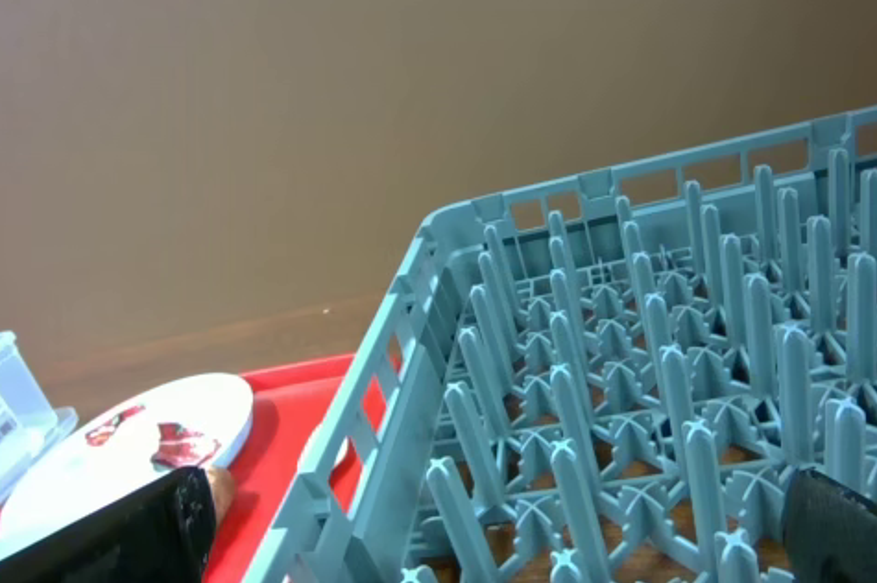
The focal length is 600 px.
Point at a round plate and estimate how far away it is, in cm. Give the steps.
Pixel: (178, 427)
Opposite edges: (12, 494), (252, 403)
Size in the image = √((252 − 12)² + (494 − 403)²) = 257 px
Real size ≈ 18.3 cm
Distance from the camera = focal length × real size / size in the image = 600 × 18.3 / 257 = 42.7 cm
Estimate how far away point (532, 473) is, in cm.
33.9
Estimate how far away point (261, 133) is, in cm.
59.5
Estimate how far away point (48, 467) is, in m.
0.458
